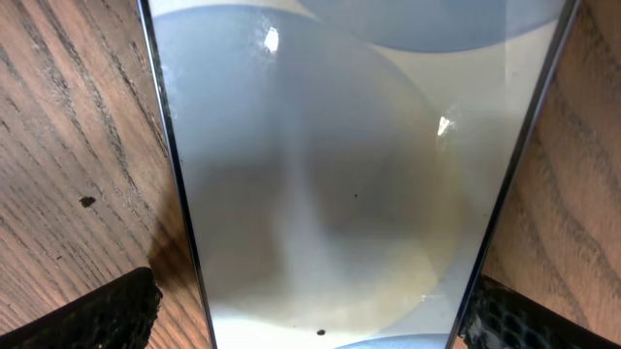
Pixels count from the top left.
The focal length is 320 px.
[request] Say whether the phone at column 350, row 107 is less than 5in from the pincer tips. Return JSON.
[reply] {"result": true}
